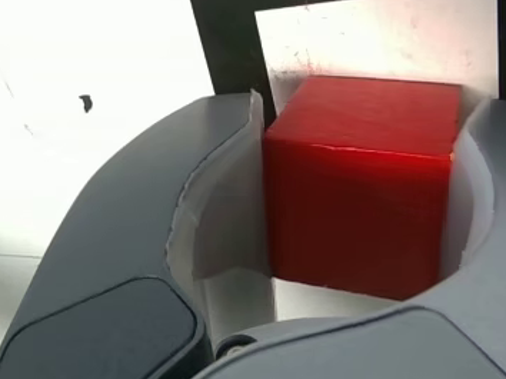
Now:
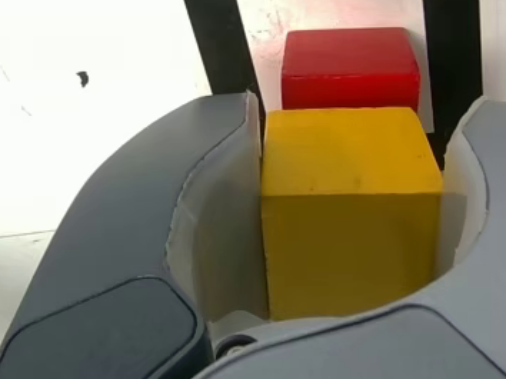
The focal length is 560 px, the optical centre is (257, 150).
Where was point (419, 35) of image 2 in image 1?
[486, 94]
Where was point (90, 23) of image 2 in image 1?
[94, 42]
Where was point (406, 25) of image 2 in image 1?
[470, 82]
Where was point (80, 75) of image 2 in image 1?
[84, 98]
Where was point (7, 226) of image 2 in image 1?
[12, 245]
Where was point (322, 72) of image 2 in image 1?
[336, 142]
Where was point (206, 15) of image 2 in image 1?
[222, 45]
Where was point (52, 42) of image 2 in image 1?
[54, 58]
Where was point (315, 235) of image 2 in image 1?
out of view
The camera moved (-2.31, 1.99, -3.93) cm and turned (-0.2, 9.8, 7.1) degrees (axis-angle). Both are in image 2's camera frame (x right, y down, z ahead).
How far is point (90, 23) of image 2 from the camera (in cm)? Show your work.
Same point in image 1: (94, 42)
Lens distortion: small
Corrected for the turn = (94, 42) rotated by (0.2, -9.8, -7.1) degrees = (-30, 61)
Shift in x = -30 - 90 = -120 px
Pixels from centre = -30 - 257 = -287 px
Depth = (focal length * move right - pixels from centre * move ahead) / shift = (560 * (-2.31) - (-287) * (-3.93)) / (-120) = (-1293.6 - 1127.91) / (-120) = -2421.51 / (-120) = 20.2 cm
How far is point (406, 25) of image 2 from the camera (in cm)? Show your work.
Same point in image 1: (470, 82)
Lens distortion: small
Corrected for the turn = (470, 82) rotated by (0.2, -9.8, -7.1) degrees = (357, 64)
Shift in x = 357 - 406 = -49 px
Pixels from centre = 357 - 257 = 100 px
Depth = (focal length * move right - pixels from centre * move ahead) / shift = (560 * (-2.31) - 100 * (-3.93)) / (-49) = (-1293.6 - (-393)) / (-49) = -900.6 / (-49) = 18.4 cm
